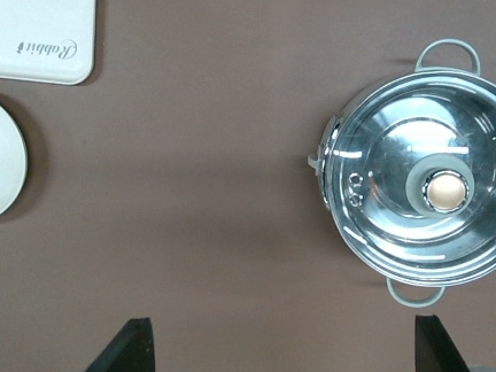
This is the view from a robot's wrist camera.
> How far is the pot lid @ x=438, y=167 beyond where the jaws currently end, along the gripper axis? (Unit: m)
0.282 meters
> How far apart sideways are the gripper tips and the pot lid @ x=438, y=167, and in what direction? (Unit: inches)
5.4 inches to the right
